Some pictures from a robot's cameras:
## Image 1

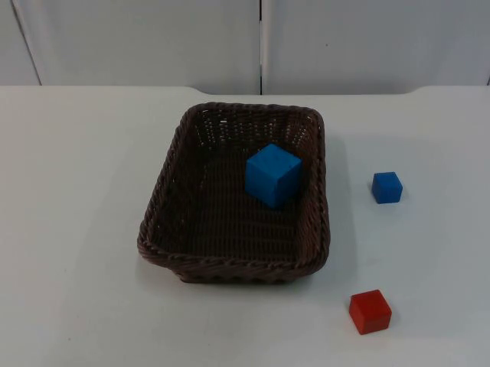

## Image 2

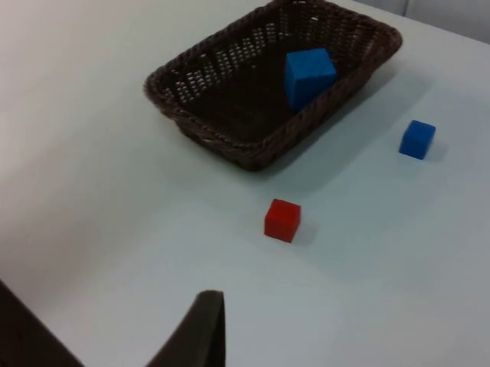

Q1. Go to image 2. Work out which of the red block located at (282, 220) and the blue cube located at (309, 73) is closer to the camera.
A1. the red block

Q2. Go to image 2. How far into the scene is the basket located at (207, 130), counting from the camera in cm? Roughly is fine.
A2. 50 centimetres

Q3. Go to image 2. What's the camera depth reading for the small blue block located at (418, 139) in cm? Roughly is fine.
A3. 52 centimetres

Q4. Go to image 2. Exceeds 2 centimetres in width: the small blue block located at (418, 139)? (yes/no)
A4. yes

